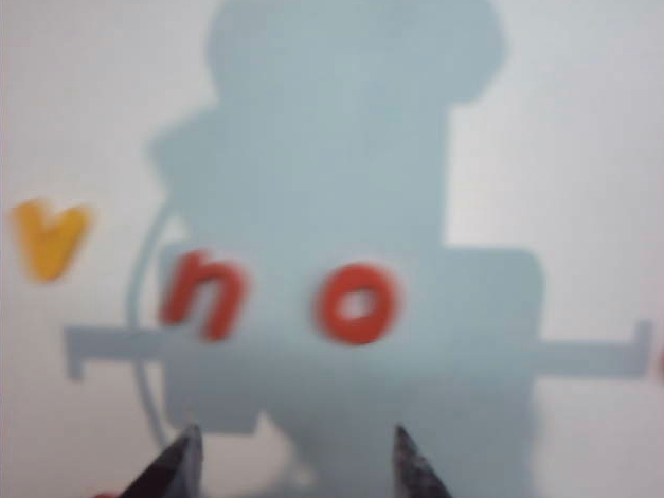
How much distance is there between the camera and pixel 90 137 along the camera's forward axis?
14.7 centimetres

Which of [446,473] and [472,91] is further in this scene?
[446,473]

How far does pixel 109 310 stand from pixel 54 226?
31 millimetres

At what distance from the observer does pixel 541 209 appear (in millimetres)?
141

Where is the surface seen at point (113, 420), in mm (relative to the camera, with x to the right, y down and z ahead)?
(-73, 57, 163)

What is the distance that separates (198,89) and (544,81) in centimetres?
9.9

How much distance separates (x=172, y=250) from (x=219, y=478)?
0.257ft

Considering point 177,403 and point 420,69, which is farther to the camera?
point 177,403

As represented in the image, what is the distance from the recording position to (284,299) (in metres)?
0.151

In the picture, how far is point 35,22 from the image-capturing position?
0.468ft

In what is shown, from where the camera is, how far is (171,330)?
0.510ft

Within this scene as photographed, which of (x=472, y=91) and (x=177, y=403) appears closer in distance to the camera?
(x=472, y=91)

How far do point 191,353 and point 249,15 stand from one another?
10.4cm

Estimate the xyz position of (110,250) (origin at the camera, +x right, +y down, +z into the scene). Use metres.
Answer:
(-0.069, 0.000, 0.153)

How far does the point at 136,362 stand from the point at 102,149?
68mm

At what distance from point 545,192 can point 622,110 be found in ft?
0.098

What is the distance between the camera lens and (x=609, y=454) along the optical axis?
0.500ft

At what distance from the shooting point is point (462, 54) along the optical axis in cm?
13.5

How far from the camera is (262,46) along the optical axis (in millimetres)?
139

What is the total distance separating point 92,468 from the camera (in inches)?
6.55

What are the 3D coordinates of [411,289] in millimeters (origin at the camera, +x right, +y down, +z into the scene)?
(24, 13, 147)
